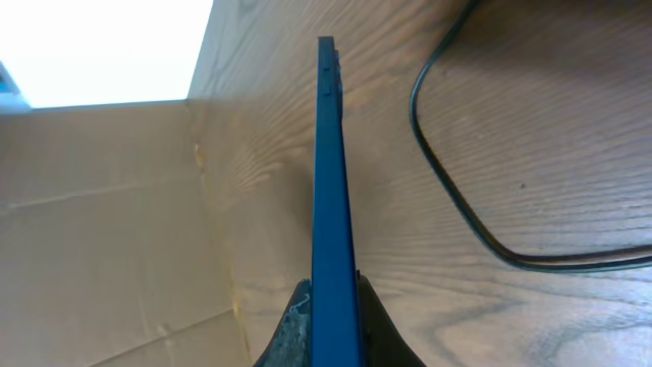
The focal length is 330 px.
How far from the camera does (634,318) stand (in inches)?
6.56

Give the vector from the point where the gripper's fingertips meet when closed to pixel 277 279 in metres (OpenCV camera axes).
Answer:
(-0.080, 0.139, 0.494)

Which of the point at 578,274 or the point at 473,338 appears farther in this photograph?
the point at 473,338

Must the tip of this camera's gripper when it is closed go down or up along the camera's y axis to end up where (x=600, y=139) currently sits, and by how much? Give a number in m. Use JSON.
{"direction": "up", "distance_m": 0.056}

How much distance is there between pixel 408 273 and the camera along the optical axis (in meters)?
0.301

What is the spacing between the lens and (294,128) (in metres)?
0.429

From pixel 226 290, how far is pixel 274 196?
470 mm

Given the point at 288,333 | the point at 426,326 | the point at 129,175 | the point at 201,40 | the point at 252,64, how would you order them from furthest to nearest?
the point at 129,175
the point at 201,40
the point at 252,64
the point at 426,326
the point at 288,333

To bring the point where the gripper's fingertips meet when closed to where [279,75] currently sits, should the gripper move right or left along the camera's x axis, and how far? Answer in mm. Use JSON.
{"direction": "left", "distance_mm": 57}

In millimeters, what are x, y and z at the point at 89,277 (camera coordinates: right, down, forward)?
(-518, 212, 725)

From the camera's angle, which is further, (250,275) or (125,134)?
(125,134)

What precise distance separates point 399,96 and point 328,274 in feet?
0.739

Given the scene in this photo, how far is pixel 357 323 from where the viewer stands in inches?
2.52

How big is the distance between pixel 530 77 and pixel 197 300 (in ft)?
2.811

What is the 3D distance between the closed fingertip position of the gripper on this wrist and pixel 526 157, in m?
0.165

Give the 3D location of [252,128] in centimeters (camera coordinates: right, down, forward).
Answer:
(-11.8, -8.9, 55.3)

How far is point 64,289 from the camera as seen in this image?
27.55 inches

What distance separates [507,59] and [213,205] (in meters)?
0.813

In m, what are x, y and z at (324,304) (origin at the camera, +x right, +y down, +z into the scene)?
(0.000, 0.025, 0.067)

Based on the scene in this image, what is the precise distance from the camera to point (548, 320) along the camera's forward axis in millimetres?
202

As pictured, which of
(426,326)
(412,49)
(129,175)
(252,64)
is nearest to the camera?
(412,49)

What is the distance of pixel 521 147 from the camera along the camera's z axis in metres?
0.197

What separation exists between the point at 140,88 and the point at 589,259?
915 mm

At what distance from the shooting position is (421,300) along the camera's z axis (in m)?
0.294

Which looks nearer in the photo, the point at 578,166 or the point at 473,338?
the point at 578,166

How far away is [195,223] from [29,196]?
34.8 cm

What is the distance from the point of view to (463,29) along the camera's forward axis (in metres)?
0.213
